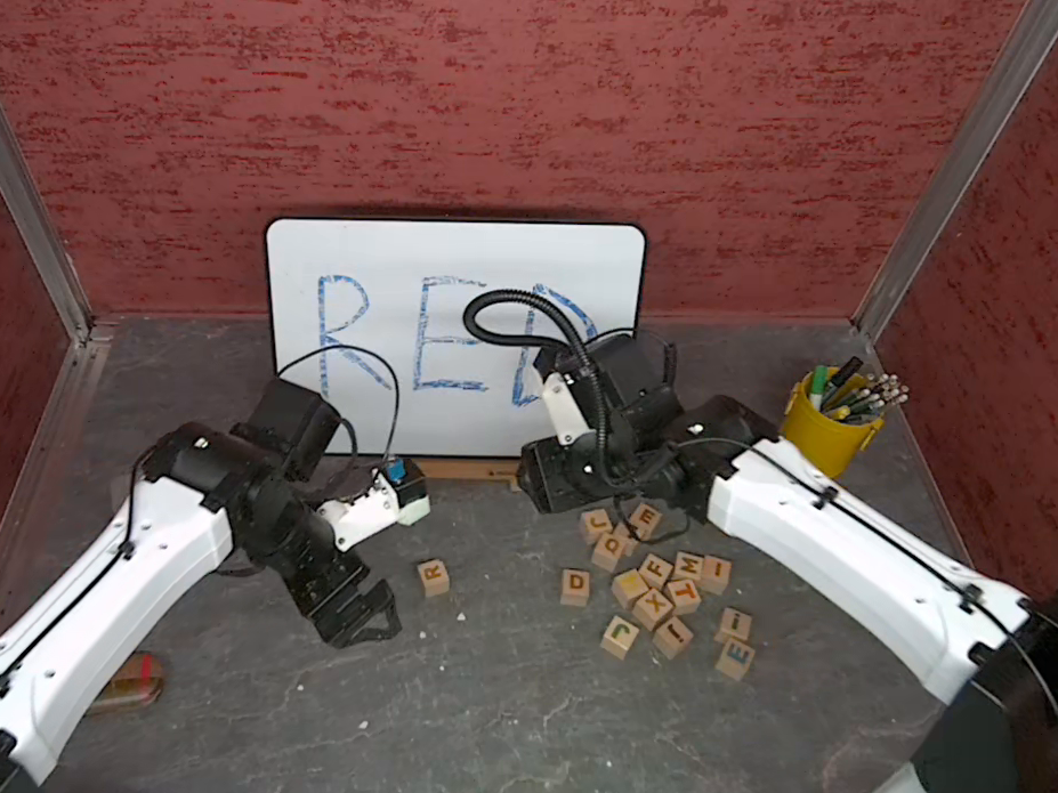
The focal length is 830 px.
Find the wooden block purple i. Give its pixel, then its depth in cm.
(673, 634), 90.1 cm
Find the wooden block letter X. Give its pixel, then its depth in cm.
(651, 609), 91.5 cm
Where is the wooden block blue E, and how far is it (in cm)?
(734, 657), 88.6 cm
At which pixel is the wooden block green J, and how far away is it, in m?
(620, 632), 0.900 m
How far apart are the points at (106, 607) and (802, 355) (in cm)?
104.1
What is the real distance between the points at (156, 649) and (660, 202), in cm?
83.3
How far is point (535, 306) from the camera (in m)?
0.610
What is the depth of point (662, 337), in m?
1.235
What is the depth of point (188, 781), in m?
0.830
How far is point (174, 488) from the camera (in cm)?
53.4
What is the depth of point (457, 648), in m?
0.915
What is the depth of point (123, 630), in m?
0.478
